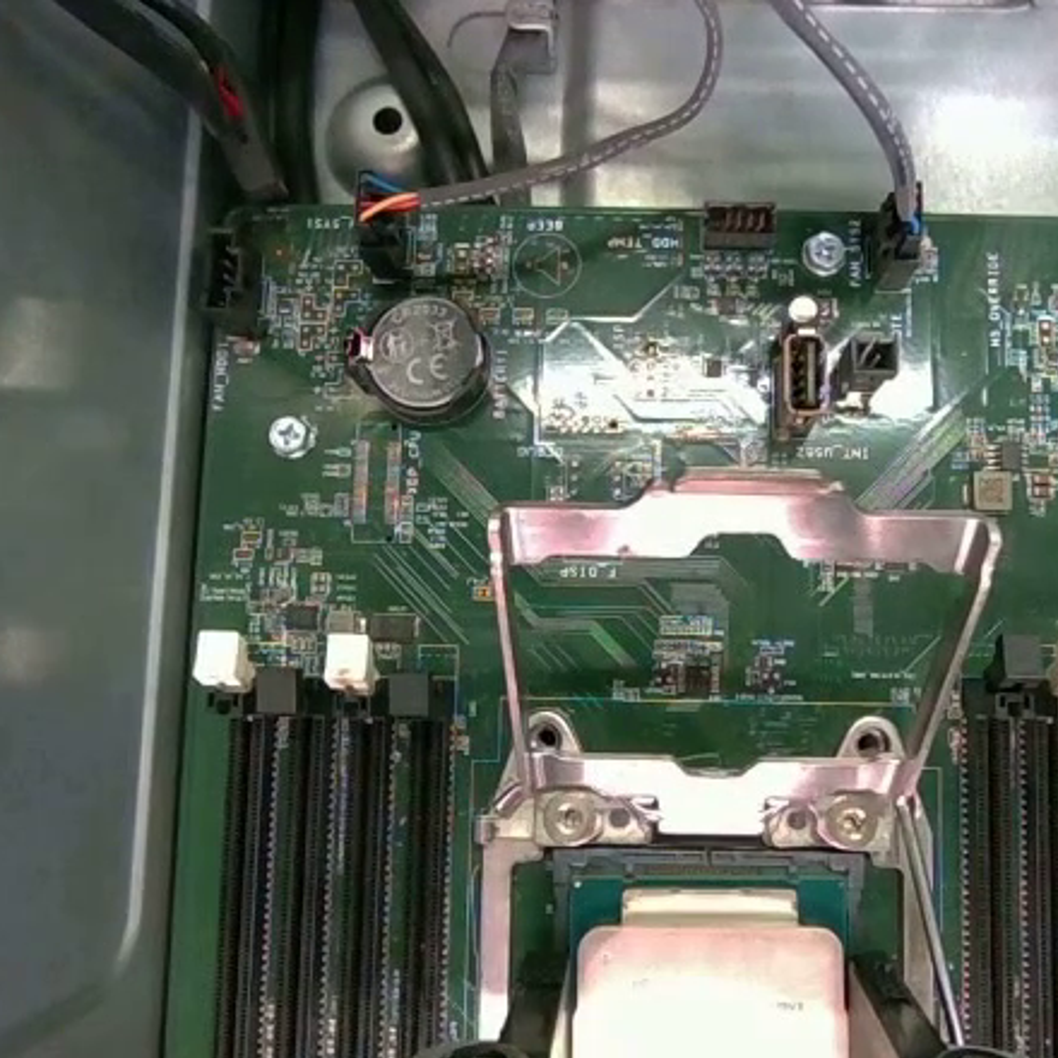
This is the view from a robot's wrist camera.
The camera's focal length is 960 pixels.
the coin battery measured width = 21mm
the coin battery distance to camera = 165mm
